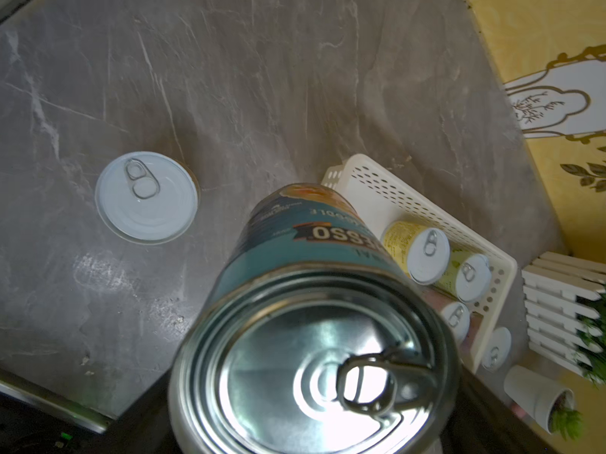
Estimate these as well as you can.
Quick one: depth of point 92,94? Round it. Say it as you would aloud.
twenty-five centimetres
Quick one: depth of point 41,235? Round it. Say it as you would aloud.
twenty-five centimetres
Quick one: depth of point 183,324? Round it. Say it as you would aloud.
thirty-one centimetres
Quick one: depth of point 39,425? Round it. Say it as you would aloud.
twenty-seven centimetres
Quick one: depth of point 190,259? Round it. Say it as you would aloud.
thirty centimetres
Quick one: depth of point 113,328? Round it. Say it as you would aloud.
twenty-nine centimetres
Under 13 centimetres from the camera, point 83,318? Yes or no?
no
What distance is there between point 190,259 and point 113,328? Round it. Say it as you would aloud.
ten centimetres
